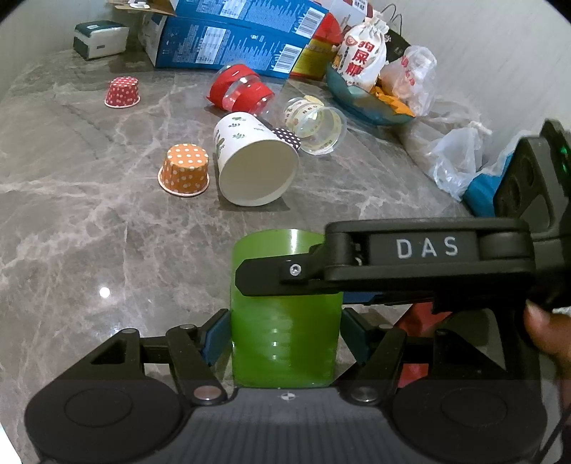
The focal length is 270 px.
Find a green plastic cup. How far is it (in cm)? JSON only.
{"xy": [284, 339], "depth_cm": 12.1}
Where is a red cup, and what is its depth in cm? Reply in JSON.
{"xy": [124, 89], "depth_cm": 23.4}
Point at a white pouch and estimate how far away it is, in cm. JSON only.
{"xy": [361, 55], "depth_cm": 42.4}
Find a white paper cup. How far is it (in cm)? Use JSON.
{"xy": [256, 163], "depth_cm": 20.7}
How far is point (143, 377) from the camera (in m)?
0.060
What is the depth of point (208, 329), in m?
0.111
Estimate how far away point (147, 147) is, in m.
0.231
